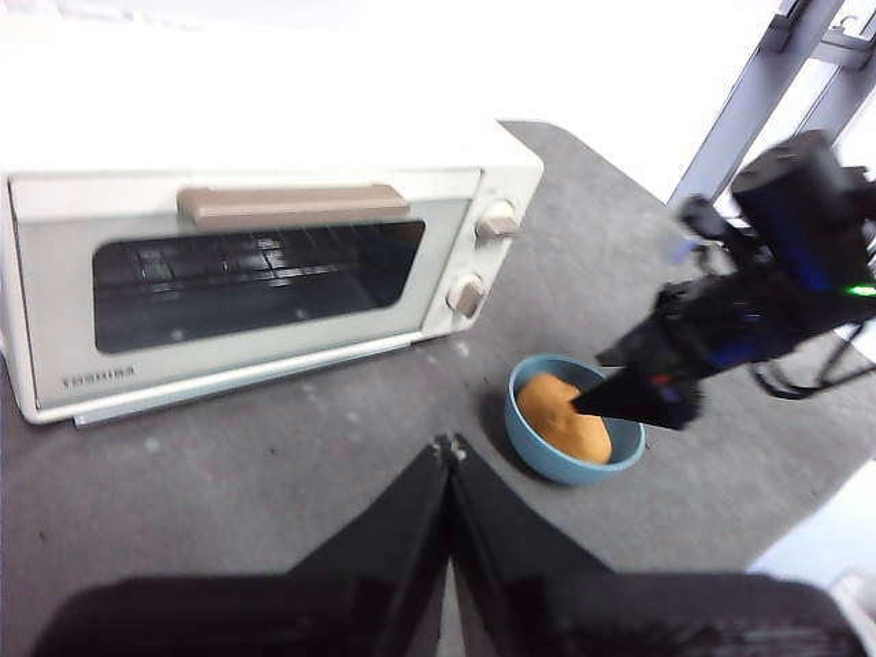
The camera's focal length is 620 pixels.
Robot self-check: advance 10 cm in gripper direction; still short of the blue bowl @ (545, 459)?
A. Yes
B. No
A. Yes
In order to align with the blue bowl @ (545, 459), should the arm translate left or right?
A. right
B. left
A. right
